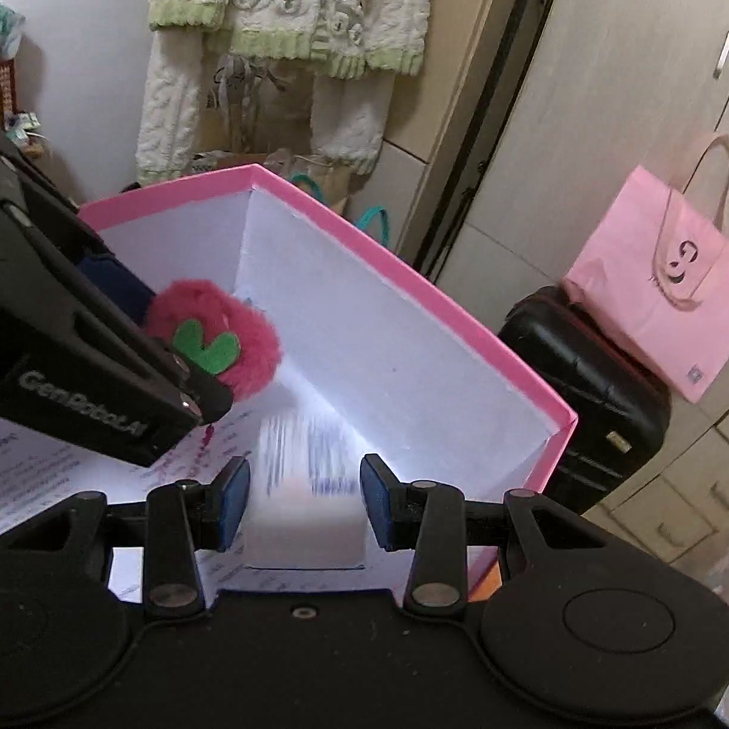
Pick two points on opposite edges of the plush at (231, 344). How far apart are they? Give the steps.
Real span ≈ 5.8 cm
Endpoints: (161, 290), (273, 376)
Apparent span = √((273 - 161)² + (376 - 290)²) = 141 px
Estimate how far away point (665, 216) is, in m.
0.510
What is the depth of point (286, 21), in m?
0.603
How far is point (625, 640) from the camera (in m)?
0.038
